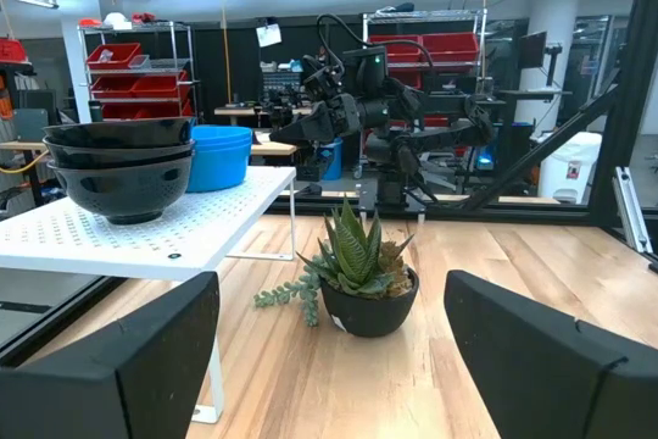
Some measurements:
Q: Can you tell which is nearer the fingertips, the small potted green plant @ (366, 281) or the blue bowl @ (219, 165)?
A: The small potted green plant.
